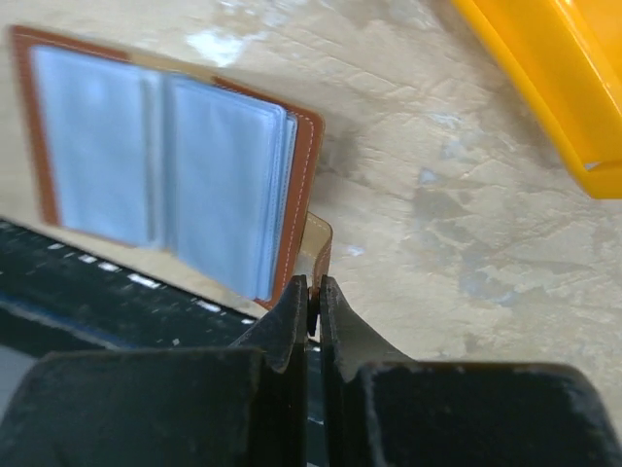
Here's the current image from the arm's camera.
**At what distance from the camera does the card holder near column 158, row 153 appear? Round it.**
18 cm.

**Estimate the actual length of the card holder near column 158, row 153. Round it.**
16 cm.

